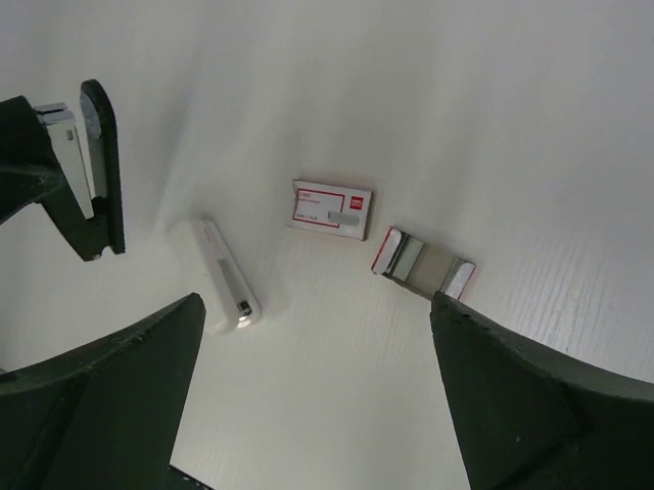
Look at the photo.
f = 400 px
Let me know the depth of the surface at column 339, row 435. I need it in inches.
13.1 in.
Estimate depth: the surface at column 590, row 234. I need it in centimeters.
27.0 cm.
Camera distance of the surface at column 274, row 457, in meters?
0.355 m.
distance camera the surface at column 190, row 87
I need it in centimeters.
37.2 cm.
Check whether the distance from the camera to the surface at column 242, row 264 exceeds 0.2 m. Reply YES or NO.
YES.
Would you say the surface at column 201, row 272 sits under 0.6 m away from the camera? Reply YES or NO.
YES.
